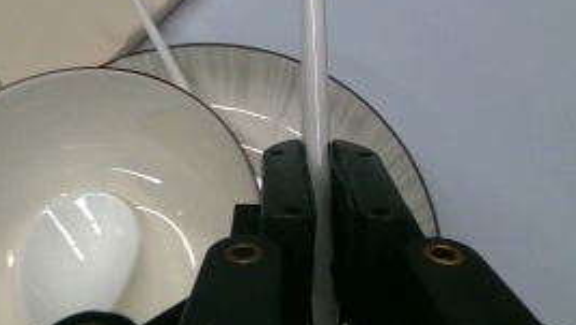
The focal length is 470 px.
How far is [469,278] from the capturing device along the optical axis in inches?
2.55

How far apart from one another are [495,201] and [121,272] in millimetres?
164

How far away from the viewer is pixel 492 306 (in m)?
0.059

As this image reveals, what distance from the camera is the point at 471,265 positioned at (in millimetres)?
68

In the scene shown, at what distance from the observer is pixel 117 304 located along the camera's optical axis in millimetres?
167

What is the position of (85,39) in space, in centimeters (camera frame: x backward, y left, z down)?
(-24.3, 10.7, -6.5)

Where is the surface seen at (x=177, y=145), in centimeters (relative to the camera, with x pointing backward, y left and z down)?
(-16.3, 3.8, -0.6)

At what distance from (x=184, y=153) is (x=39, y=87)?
51 mm

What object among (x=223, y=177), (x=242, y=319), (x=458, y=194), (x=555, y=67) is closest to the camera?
(x=242, y=319)

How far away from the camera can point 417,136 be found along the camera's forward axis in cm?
22.8

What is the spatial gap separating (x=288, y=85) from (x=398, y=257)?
14.4 cm

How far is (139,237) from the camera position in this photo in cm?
17.7

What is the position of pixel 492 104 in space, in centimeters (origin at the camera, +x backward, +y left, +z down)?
(-23.7, -10.3, -2.9)

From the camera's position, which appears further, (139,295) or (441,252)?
(139,295)

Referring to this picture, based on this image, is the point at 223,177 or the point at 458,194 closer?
the point at 223,177

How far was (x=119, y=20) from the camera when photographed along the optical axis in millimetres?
249

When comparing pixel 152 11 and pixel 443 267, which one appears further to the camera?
pixel 152 11

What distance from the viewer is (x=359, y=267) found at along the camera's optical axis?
0.251 ft

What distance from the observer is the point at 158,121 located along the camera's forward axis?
158 millimetres

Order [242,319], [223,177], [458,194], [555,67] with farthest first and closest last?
[555,67] → [458,194] → [223,177] → [242,319]

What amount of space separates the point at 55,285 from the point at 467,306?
6.03 inches

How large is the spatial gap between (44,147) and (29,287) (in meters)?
0.051

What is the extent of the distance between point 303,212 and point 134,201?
124 millimetres
